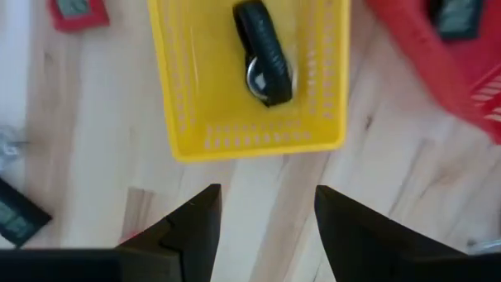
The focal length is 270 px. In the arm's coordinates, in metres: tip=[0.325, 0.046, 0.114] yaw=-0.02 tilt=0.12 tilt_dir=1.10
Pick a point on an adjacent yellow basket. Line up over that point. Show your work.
Adjacent yellow basket: pixel (223, 126)
Spot straight below the gripper: (254, 155)
Error right in the picture ≈ -0.020 m
Error up in the picture ≈ 0.011 m
Picture right, in the arm's axes = (cos(yaw), sin(yaw)) = (cos(-0.02), sin(-0.02)) = (1.000, -0.020)
Picture up, in the arm's axes = (-sin(yaw), cos(yaw)) = (0.020, 1.000)
Move = error right * picture right + error up * picture up = -0.020 * (1.000, -0.020) + 0.011 * (0.020, 1.000) = (-0.020, 0.011) m
Goal = tip + move = (0.325, 0.046) + (-0.020, 0.011) = (0.305, 0.057) m
Distance to move = sqrt((-0.020)^2 + 0.011^2) = 0.023 m
Already lined up (within 0.02 m)? 0.023 >= 0.02, so no
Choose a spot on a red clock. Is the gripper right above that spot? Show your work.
Red clock: pixel (78, 15)
Spot straight below the gripper: (254, 155)
Error right in the picture ≈ -0.120 m
Error up in the picture ≈ 0.090 m
Picture right, in the arm's axes = (cos(yaw), sin(yaw)) = (cos(-0.02), sin(-0.02)) = (1.000, -0.020)
Picture up, in the arm's axes = (-sin(yaw), cos(yaw)) = (0.020, 1.000)
Move = error right * picture right + error up * picture up = -0.120 * (1.000, -0.020) + 0.090 * (0.020, 1.000) = (-0.118, 0.092) m
Goal = tip + move = (0.325, 0.046) + (-0.118, 0.092) = (0.207, 0.138) m
Distance to move = sqrt((-0.118)^2 + 0.092^2) = 0.150 m
Lined up (within 0.02 m)? 0.150 >= 0.02, so no
